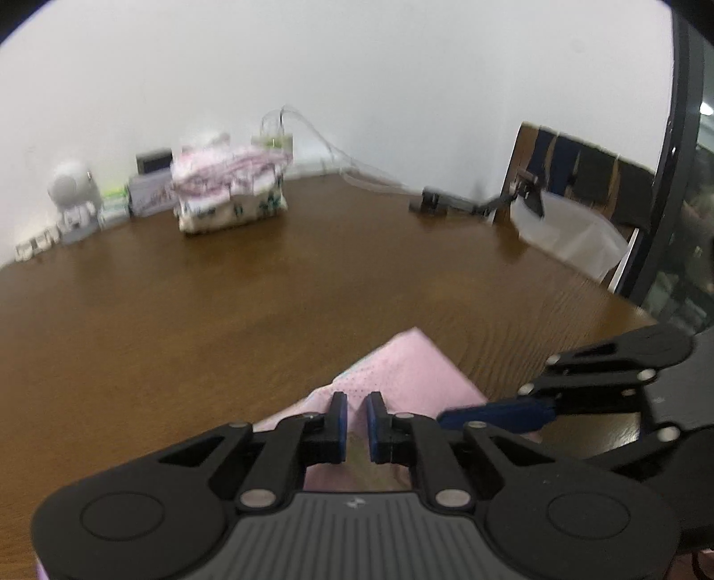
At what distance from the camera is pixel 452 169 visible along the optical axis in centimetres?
93.2

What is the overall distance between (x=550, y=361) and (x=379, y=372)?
96 mm

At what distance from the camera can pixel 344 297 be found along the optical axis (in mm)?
289

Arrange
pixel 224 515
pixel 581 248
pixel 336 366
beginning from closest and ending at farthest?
pixel 224 515 < pixel 336 366 < pixel 581 248

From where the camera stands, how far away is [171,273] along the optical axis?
30.9 centimetres

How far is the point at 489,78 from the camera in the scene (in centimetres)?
80.2

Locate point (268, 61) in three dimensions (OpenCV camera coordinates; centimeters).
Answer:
(-17.1, -50.5, 48.0)

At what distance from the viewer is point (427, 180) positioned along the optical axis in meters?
0.90

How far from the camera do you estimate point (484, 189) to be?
1.08 meters

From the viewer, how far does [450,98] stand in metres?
0.77

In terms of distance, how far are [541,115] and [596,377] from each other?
1.16m

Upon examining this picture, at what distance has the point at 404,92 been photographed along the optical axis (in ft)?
2.25

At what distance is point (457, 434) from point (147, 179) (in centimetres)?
56.5

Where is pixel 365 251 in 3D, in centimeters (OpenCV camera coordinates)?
(0.9, -7.8, 36.0)

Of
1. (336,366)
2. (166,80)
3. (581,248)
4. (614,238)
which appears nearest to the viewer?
(336,366)

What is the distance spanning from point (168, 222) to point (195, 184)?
0.422ft

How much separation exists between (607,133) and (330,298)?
1.10m

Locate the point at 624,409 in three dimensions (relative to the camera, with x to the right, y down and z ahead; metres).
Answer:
(0.125, 0.041, 0.114)

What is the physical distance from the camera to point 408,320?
0.27 m

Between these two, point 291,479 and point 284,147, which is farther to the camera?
point 284,147

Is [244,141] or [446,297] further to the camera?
[244,141]

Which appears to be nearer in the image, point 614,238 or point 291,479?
point 291,479

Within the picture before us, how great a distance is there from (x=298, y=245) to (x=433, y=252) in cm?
15.4
